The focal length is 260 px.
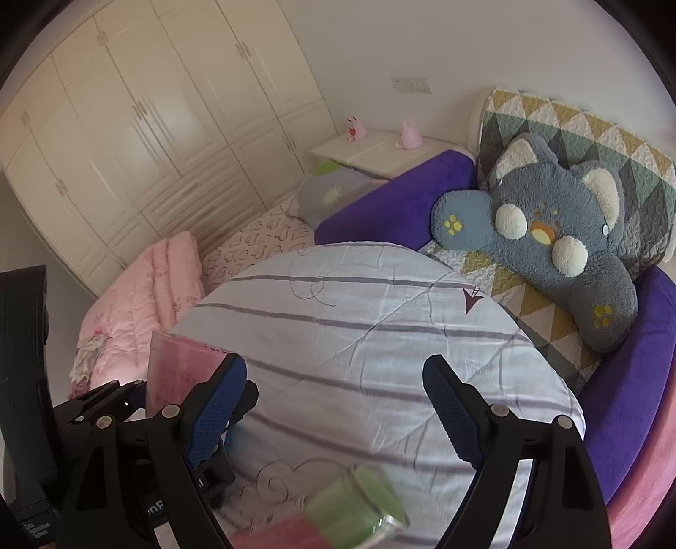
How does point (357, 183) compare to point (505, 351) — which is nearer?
point (505, 351)

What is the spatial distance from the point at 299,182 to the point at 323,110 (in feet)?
2.063

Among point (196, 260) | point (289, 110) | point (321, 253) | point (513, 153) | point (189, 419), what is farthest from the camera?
point (289, 110)

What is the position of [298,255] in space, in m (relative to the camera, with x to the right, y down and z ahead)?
(-0.053, -0.053, 0.396)

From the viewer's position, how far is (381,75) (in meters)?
1.007

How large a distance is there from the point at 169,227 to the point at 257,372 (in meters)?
1.820

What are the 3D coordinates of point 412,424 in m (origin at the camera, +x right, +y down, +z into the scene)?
(0.067, 0.114, 0.194)

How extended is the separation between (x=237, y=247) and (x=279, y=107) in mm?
1095

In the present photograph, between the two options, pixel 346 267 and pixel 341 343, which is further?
pixel 346 267

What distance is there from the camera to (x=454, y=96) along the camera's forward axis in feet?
2.535

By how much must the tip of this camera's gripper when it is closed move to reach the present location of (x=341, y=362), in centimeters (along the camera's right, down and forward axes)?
(0.7, 3.7, 12.9)

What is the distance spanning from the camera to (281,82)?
1.405 meters

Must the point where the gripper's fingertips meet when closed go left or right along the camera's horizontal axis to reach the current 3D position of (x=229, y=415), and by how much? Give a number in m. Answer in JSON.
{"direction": "left", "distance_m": 0.043}

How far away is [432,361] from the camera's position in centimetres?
10.3

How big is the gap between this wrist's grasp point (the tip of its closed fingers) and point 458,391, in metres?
0.065

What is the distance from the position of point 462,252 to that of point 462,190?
18.3cm

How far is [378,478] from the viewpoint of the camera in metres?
0.172

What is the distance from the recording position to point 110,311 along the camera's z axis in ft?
3.153

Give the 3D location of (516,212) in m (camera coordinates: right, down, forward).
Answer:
(0.447, -0.188, 0.499)

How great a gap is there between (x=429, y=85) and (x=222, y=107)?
4.353 ft

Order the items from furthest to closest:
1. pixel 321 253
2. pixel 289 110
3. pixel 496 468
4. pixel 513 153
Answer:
pixel 289 110, pixel 513 153, pixel 321 253, pixel 496 468

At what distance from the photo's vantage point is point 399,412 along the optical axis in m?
0.205

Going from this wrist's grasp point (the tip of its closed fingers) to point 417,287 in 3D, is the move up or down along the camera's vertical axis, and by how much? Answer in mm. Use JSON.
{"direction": "up", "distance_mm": 39}

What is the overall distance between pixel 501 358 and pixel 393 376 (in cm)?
10.4

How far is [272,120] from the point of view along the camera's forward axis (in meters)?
1.558

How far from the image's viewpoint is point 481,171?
2.211 feet

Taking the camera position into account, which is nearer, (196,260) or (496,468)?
(496,468)
